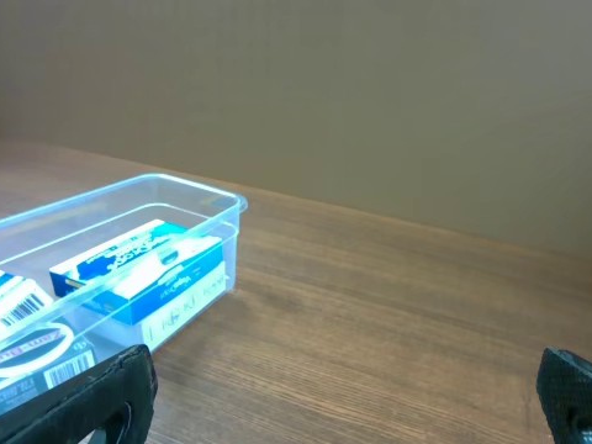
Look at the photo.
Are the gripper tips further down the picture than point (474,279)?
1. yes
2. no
1.
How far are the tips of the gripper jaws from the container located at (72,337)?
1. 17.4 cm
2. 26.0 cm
2.
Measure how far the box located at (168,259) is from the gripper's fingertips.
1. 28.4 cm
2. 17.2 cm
1.
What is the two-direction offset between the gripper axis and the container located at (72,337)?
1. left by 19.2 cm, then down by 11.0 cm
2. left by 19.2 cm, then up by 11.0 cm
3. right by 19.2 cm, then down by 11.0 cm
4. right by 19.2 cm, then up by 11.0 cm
1.
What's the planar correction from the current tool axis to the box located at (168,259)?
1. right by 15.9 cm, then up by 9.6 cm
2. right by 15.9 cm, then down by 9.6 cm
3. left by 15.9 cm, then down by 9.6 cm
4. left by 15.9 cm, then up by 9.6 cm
3.
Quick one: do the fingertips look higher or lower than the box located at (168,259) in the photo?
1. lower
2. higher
1.
